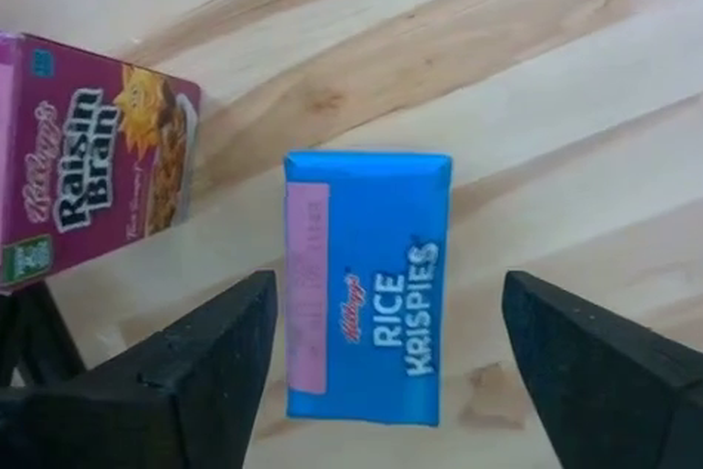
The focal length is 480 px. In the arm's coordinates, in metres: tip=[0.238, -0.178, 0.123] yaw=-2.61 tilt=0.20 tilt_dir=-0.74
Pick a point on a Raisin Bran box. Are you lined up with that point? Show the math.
Raisin Bran box: at (19, 157)
Going straight down, the gripper lands at: (391, 283)
Gap right in the image ≈ -0.101 m
Gap up in the image ≈ 0.030 m
Image right, in the arm's axes = (cos(yaw), sin(yaw)) = (cos(-2.61), sin(-2.61)) = (-0.862, -0.507)
Image up, in the arm's axes = (-sin(yaw), cos(yaw)) = (0.507, -0.862)
Move = gap right × image right + gap up × image up = -0.101 × (-0.862, -0.507) + 0.030 × (0.507, -0.862) = (0.102, 0.025) m
Target = tip + move = (0.238, -0.178) + (0.102, 0.025) = (0.340, -0.153) m
Distance to move = √(0.102² + 0.025²) = 0.105 m
Lined up (within 0.02 m)? 0.105 ≥ 0.02, so no
